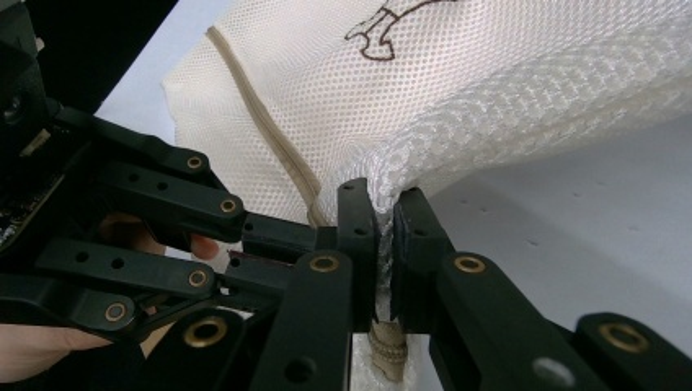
From the lens, pixel (439,351) is about 3 inches away.
Pixel (550,281) is at a depth of 6 inches.
In this image, the depth of pixel (624,250) is roughly 5 inches.
